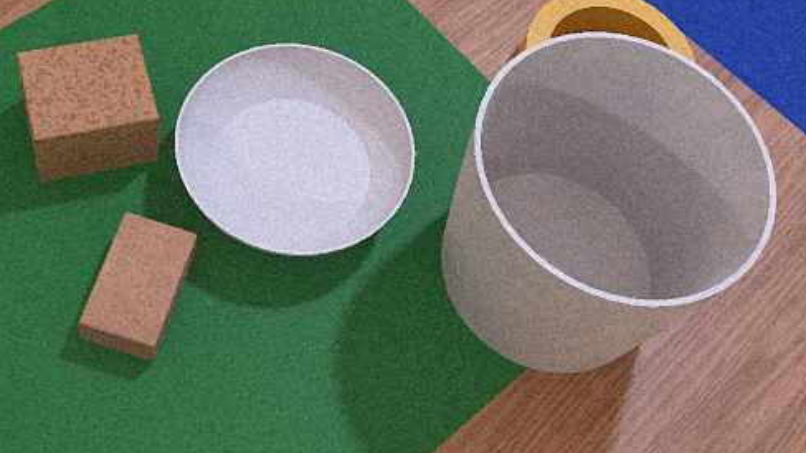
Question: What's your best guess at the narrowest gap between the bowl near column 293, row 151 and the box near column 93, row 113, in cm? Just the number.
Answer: 0.8

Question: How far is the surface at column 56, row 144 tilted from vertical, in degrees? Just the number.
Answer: 1

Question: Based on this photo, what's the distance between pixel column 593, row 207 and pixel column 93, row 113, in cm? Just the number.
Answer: 27.6

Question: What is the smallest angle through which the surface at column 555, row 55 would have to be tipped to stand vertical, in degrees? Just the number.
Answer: 4

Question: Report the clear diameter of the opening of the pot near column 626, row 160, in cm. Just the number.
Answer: 13.5

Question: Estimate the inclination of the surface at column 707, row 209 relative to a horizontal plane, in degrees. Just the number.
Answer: 84

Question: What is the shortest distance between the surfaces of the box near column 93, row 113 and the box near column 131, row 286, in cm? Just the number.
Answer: 3.5

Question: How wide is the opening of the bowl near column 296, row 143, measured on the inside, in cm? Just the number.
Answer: 12.2

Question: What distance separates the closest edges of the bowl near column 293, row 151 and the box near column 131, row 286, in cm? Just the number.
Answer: 0.9

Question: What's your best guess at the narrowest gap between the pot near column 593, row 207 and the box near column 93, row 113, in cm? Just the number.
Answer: 15.2

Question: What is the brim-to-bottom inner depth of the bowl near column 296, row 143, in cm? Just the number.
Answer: 2.6

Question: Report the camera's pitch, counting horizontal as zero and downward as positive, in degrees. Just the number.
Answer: 62

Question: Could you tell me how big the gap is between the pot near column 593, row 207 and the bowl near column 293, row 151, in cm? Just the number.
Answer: 2.3

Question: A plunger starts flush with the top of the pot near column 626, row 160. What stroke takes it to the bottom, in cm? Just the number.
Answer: 11.6

